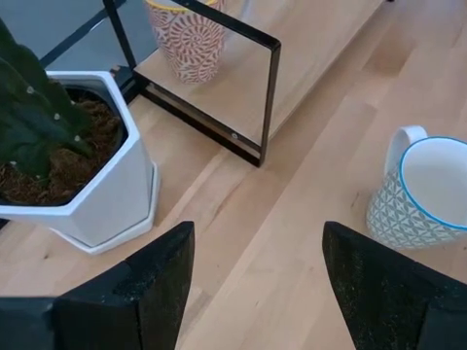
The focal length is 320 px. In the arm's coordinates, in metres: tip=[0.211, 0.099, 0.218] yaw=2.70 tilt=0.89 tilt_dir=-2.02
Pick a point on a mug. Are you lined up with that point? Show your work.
Mug: at (441, 199)
Where the gripper would land if lowered straight down: (238, 317)
Error right in the image ≈ 0.194 m
Error up in the image ≈ 0.095 m
Image right, in the arm's axes = (cos(yaw), sin(yaw)) = (cos(2.70), sin(2.70)) = (-0.904, 0.427)
Image up, in the arm's axes = (-sin(yaw), cos(yaw)) = (-0.427, -0.904)
Move = error right · image right + error up · image up = 0.194 · (-0.904, 0.427) + 0.095 · (-0.427, -0.904) = (-0.216, -0.003) m
Target = tip + move = (0.211, 0.099) + (-0.216, -0.003) = (-0.005, 0.096) m
Length of the move = √((-0.216)² + (-0.003)²) = 0.216 m
Lined up (within 0.02 m)? 0.216 ≥ 0.02, so no
